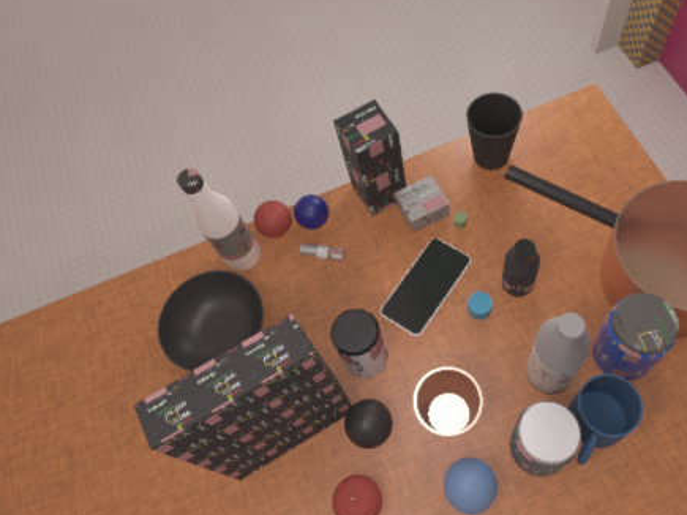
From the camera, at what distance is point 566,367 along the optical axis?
0.746 meters

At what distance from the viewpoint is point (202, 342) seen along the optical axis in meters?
0.996

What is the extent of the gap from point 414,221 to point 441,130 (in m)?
0.969

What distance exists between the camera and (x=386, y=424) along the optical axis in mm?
845

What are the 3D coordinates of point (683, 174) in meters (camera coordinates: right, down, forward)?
(0.949, -0.232, 1.688)

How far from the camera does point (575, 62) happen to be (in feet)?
6.271

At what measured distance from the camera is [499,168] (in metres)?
1.044

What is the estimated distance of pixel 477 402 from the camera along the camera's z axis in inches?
32.24

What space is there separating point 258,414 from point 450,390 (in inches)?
11.71

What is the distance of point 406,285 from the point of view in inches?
38.34

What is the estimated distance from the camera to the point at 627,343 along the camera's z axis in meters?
0.752

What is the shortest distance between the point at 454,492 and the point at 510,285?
0.304m

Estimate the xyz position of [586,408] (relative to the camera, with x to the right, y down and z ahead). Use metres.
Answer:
(0.339, 0.210, 0.853)

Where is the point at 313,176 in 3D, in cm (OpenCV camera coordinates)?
(-8.6, -24.1, 188.7)

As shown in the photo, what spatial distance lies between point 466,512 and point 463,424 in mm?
125

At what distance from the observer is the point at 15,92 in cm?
222.6
